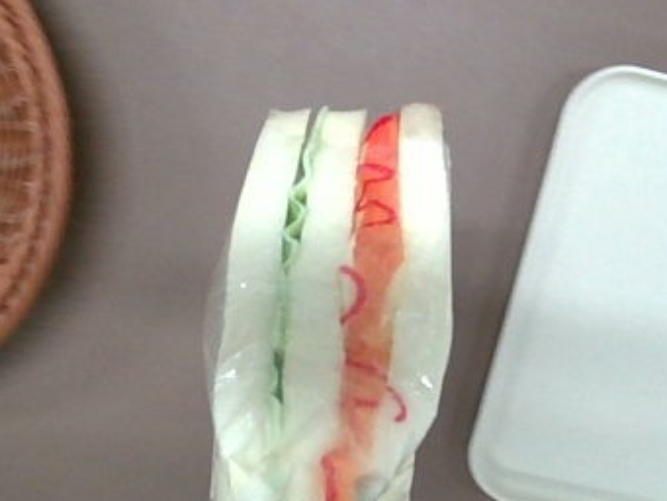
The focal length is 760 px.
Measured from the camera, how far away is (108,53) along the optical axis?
1.434 feet

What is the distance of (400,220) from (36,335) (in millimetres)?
366

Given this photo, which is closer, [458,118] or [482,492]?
[458,118]

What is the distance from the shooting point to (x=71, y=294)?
1.511 feet

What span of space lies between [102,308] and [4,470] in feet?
0.419

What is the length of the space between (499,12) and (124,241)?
251mm

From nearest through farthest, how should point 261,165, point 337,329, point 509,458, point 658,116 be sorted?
point 337,329 < point 261,165 < point 658,116 < point 509,458

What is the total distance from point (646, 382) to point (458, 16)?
0.790 ft

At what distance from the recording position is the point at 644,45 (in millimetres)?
417

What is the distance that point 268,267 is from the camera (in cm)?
15.5

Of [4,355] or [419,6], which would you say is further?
[4,355]

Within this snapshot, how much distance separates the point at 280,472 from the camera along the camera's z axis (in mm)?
137

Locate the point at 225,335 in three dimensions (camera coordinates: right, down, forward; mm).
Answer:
(-21, 17, 149)

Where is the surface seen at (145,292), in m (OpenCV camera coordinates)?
(-0.112, 0.026, 0.458)

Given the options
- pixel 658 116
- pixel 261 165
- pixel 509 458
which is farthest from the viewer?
pixel 509 458

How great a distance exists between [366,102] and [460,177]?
68mm

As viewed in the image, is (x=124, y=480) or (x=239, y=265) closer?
(x=239, y=265)

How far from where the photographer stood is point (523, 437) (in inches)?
17.88

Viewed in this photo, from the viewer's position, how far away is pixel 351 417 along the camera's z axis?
142 mm

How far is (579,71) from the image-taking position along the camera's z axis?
42.2 centimetres

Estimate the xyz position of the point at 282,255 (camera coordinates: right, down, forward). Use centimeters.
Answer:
(-1.0, 0.1, 15.6)

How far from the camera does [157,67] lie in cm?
43.7

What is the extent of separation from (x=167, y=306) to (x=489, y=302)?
19.2cm
